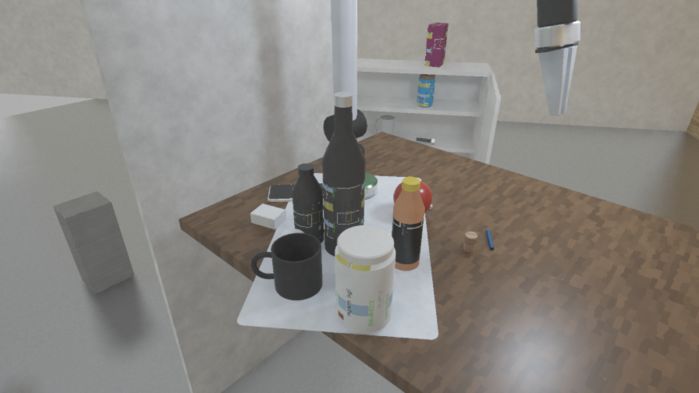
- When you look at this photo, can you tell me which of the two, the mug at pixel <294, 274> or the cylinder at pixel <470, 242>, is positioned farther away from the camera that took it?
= cylinder
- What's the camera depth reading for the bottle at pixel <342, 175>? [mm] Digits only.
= 716
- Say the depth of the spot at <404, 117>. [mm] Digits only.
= 2121
